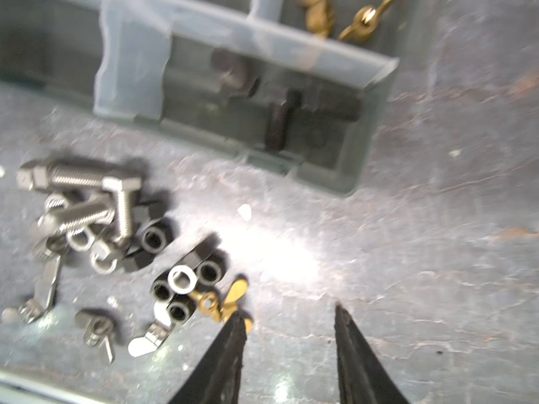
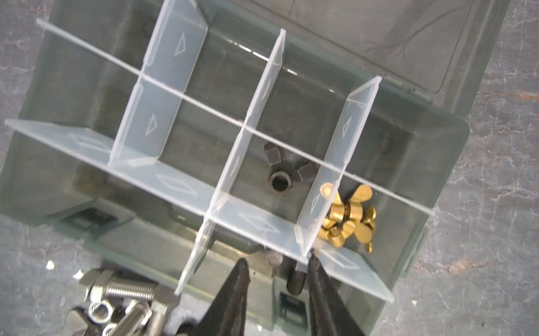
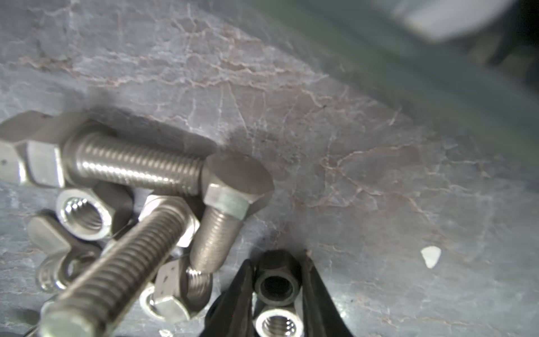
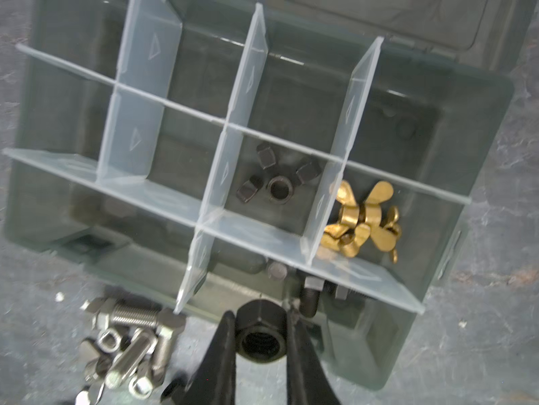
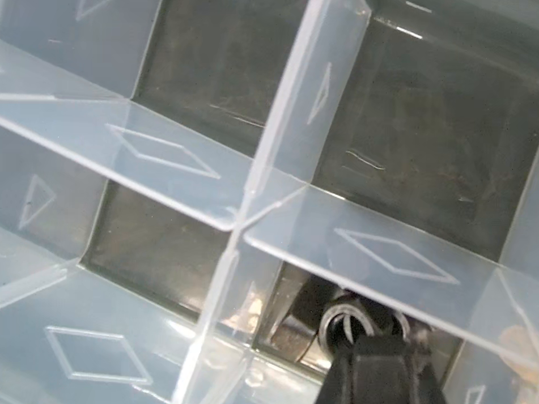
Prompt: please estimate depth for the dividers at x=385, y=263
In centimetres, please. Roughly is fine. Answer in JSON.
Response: {"answer_cm": 10}

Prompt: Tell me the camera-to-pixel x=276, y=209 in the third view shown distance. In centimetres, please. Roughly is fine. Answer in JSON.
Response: {"answer_cm": 9}

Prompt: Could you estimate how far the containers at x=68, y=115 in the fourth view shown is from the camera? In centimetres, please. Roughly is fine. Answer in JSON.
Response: {"answer_cm": 18}

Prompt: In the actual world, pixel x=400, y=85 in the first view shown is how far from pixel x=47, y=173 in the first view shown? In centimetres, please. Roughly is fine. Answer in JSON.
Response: {"answer_cm": 27}

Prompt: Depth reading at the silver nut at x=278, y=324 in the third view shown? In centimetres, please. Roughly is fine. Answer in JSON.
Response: {"answer_cm": 10}

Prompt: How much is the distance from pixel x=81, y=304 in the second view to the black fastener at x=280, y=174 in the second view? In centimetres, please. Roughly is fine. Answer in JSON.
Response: {"answer_cm": 24}

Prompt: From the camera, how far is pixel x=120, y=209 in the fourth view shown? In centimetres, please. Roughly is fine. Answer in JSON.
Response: {"answer_cm": 21}

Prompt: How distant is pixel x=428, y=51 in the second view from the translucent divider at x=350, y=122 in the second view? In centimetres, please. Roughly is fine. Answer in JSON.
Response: {"answer_cm": 11}

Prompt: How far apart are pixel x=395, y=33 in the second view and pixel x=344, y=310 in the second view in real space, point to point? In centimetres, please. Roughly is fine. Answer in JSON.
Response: {"answer_cm": 21}

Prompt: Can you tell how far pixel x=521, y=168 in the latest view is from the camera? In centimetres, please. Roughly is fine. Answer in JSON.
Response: {"answer_cm": 11}

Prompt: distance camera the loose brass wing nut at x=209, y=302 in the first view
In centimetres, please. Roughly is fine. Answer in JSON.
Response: {"answer_cm": 21}

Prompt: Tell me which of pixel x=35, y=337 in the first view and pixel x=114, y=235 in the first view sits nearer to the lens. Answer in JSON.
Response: {"answer": "pixel x=114, y=235 in the first view"}

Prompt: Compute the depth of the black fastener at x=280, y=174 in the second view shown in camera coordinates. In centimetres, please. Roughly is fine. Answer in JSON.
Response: {"answer_cm": 17}

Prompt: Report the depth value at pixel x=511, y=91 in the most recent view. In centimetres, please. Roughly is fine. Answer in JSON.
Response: {"answer_cm": 11}

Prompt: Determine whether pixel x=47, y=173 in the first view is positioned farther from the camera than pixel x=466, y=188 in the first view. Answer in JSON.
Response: {"answer": true}

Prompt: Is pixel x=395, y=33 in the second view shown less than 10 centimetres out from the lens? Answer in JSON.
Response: {"answer": false}

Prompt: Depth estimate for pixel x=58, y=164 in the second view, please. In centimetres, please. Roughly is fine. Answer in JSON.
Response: {"answer_cm": 18}

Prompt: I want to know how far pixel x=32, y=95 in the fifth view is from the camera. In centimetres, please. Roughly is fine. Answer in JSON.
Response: {"answer_cm": 12}

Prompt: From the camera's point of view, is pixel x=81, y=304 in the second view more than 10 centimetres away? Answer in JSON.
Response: {"answer": true}

